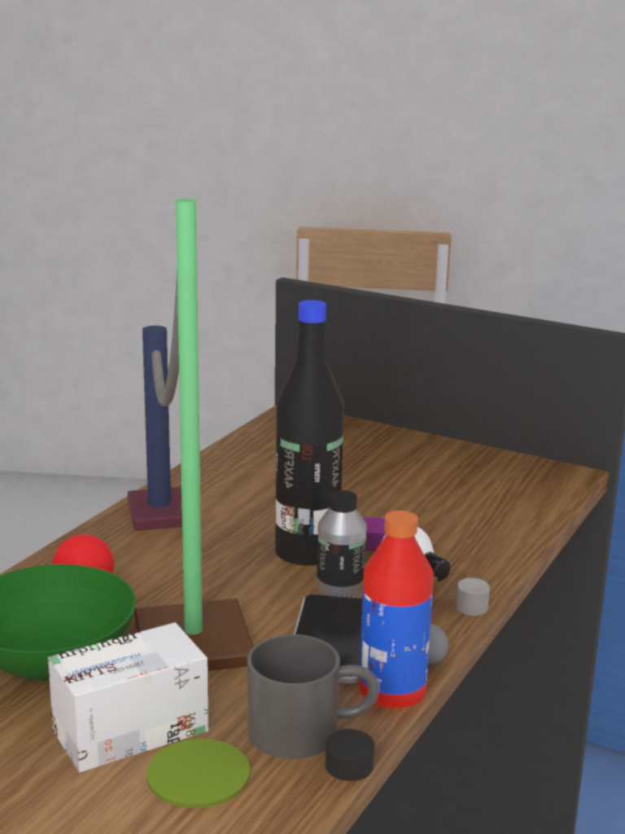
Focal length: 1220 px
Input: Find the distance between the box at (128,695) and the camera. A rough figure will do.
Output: 105 cm
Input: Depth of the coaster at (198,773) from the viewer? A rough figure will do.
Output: 104 cm
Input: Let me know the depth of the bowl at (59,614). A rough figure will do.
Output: 126 cm
